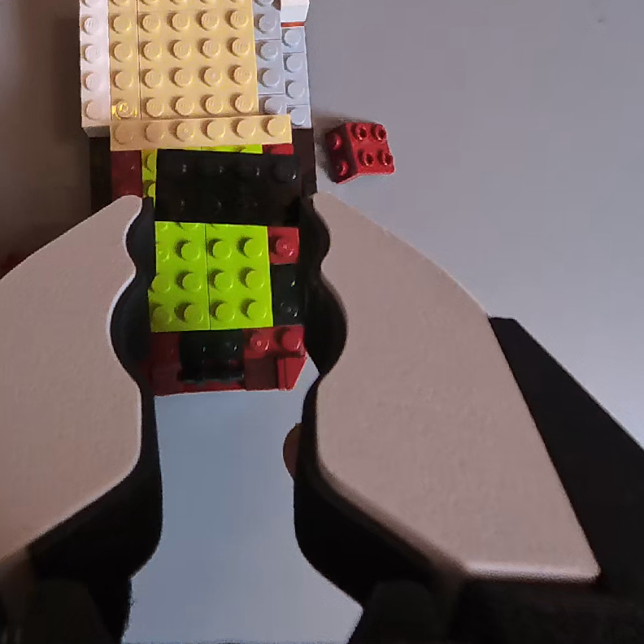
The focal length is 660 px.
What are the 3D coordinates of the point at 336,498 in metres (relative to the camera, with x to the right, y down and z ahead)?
(0.001, 0.018, 0.073)

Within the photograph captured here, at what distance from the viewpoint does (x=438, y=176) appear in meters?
0.203

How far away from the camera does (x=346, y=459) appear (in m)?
0.077

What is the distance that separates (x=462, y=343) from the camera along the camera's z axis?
3.70 inches

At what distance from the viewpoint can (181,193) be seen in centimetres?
13.9

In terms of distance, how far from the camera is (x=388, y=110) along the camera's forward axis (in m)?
0.202

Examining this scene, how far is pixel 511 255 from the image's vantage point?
205mm

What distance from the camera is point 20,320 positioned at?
0.089 m

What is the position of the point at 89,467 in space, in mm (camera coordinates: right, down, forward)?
(-26, 16, 72)

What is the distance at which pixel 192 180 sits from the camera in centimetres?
13.9

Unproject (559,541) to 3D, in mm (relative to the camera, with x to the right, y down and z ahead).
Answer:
(22, 21, 72)

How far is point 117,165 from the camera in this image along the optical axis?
0.164 meters
